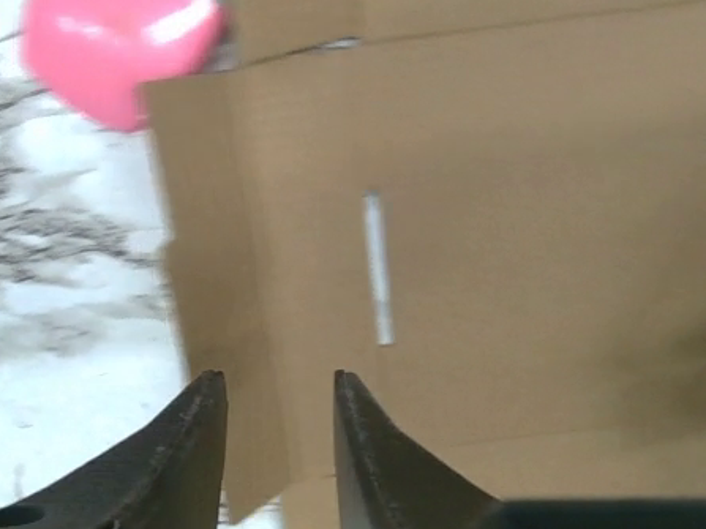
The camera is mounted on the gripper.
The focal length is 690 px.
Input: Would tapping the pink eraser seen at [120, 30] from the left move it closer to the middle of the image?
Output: yes
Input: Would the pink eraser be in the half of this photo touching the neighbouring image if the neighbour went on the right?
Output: no
